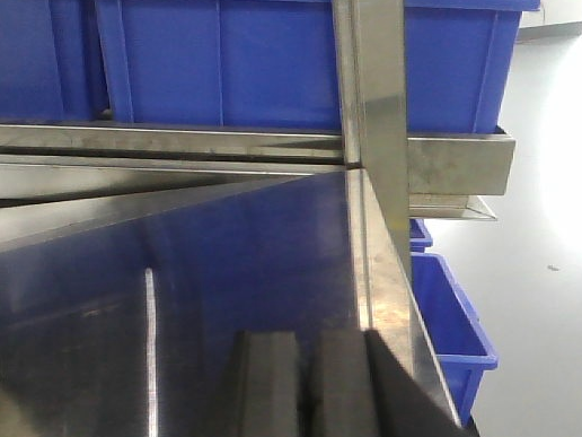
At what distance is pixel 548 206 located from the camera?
6.460 feet

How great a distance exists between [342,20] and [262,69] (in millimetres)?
125

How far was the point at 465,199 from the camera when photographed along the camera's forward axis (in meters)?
0.66

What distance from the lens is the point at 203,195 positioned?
561 millimetres

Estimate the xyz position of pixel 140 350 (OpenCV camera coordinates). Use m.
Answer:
(-0.090, 0.079, 0.338)

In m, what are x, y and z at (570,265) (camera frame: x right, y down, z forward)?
(0.825, 0.140, 1.637)

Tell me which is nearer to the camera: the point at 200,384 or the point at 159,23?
the point at 200,384

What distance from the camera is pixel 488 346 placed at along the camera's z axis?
919mm

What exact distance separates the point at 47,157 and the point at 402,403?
0.58 metres

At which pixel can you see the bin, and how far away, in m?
[15, 62], 0.659 m

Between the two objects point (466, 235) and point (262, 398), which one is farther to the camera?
point (466, 235)

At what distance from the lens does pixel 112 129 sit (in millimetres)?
605

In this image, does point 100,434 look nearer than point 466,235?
Yes

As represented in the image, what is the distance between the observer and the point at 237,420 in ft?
0.28

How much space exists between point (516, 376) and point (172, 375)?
1157 mm

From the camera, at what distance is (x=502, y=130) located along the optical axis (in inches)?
25.26

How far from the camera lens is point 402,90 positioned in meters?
0.53

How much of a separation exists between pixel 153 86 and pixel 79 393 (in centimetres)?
39.2
